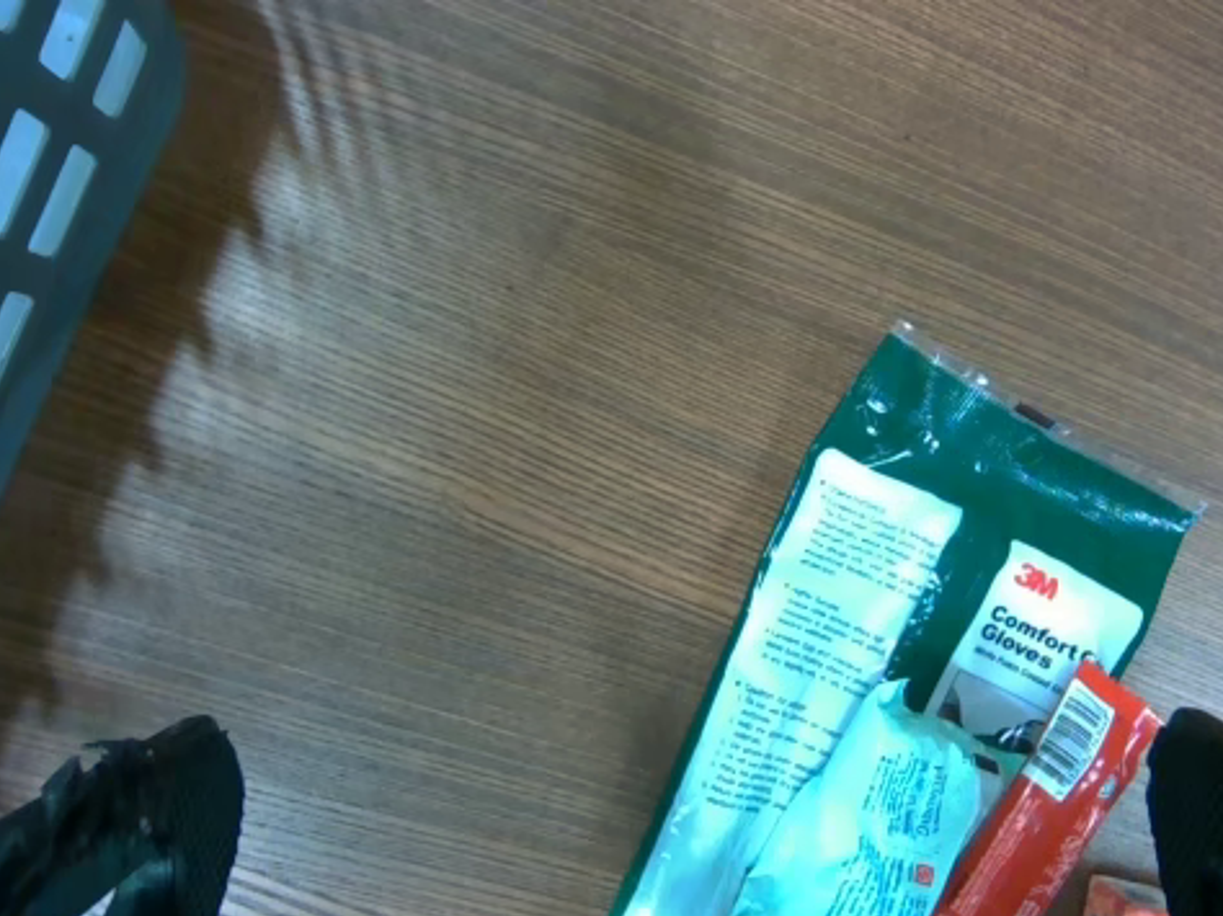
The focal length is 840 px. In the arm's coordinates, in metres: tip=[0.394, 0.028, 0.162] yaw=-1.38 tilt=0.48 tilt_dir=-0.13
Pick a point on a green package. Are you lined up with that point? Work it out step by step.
Green package: pixel (966, 558)
Spot straight below the gripper: (621, 570)
Offset right in the image: about 0.110 m
Offset up in the image: about 0.005 m
Image right, in the arm's axes = (cos(yaw), sin(yaw)) = (cos(-1.38), sin(-1.38)) = (0.190, -0.982)
Image up, in the arm's axes = (-sin(yaw), cos(yaw)) = (0.982, 0.190)
Move = offset right * image right + offset up * image up = 0.110 * (0.190, -0.982) + 0.005 * (0.982, 0.190) = (0.026, -0.107) m
Target = tip + move = (0.394, 0.028) + (0.026, -0.107) = (0.420, -0.079) m
Distance to move = sqrt(0.026^2 + (-0.107)^2) = 0.110 m
Lined up (within 0.02 m)? 0.110 >= 0.02, so no
